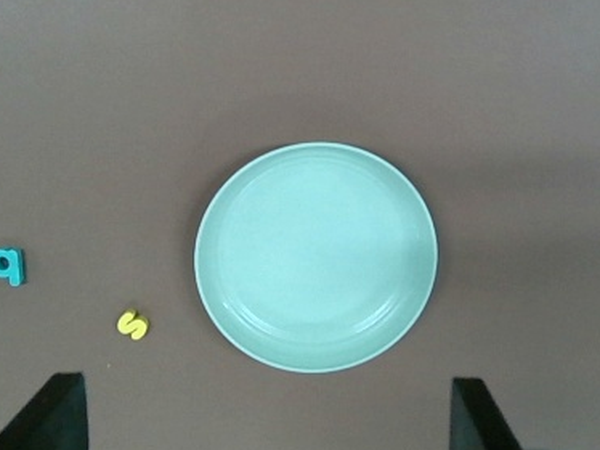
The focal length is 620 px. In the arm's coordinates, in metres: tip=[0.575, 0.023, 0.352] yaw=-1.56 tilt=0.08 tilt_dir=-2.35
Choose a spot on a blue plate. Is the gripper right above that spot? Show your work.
Blue plate: pixel (316, 251)
Spot straight below the gripper: (272, 164)
Offset right in the image: about 0.036 m
Offset up in the image: about -0.077 m
Image right, in the arm's axes = (cos(yaw), sin(yaw)) = (cos(-1.56), sin(-1.56)) = (0.011, -1.000)
Image up, in the arm's axes = (-sin(yaw), cos(yaw)) = (1.000, 0.011)
Move = offset right * image right + offset up * image up = 0.036 * (0.011, -1.000) + (-0.077) * (1.000, 0.011) = (-0.077, -0.037) m
Goal = tip + move = (0.575, 0.023) + (-0.077, -0.037) = (0.498, -0.014) m
Length of the move = sqrt((-0.077)^2 + (-0.037)^2) = 0.085 m
Lined up (within 0.02 m)? 0.085 >= 0.02, so no
